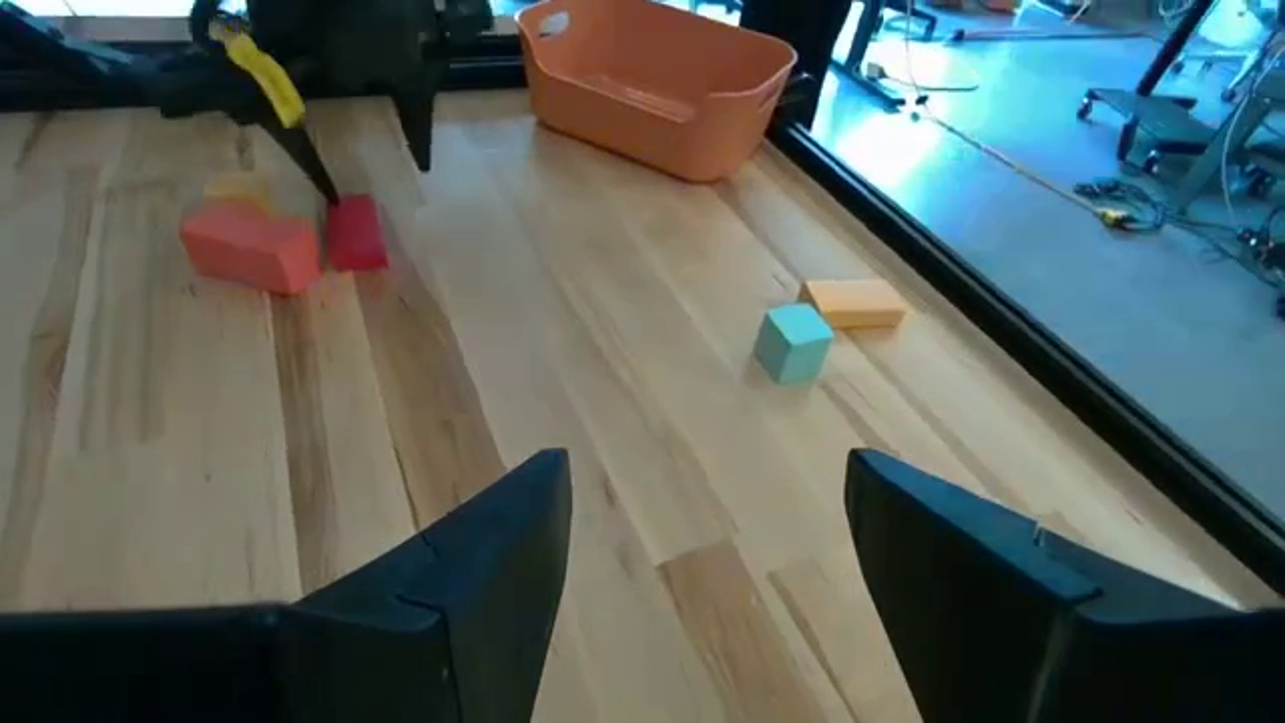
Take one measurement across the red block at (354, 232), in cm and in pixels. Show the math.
Real size ≈ 3.0 cm
Edge pixels: (328, 232), (380, 232)
Size in pixels = 380 − 328 = 52 px
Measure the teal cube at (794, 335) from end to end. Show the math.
Real size ≈ 4.8 cm
Edge pixels: (778, 382), (806, 303)
Size in pixels = √((806 − 778)² + (382 − 303)²) = 84 px
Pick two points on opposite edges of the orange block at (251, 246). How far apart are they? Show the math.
Real size ≈ 4.1 cm
Edge pixels: (242, 282), (261, 210)
Size in pixels = √((261 − 242)² + (282 − 210)²) = 74 px
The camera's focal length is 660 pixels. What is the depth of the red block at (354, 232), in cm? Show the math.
Depth = focal length × real size / size in pixels = 660 × 3.0 / 52 = 38.1 cm
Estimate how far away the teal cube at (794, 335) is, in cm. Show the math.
Depth = focal length × real size / size in pixels = 660 × 4.8 / 84 = 37.7 cm
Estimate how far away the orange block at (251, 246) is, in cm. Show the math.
Depth = focal length × real size / size in pixels = 660 × 4.1 / 74 = 36.6 cm
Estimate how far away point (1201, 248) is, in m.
2.467
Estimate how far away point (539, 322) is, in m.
0.373
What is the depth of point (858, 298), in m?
0.408
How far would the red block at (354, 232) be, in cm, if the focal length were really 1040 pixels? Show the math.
Depth = focal length × real size / size in pixels = 1040 × 3.0 / 52 = 60.0 cm
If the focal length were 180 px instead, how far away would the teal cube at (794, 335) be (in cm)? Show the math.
Depth = focal length × real size / size in pixels = 180 × 4.8 / 84 = 10.3 cm
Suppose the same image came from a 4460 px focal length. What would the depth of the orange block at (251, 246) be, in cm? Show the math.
Depth = focal length × real size / size in pixels = 4460 × 4.1 / 74 = 247.1 cm
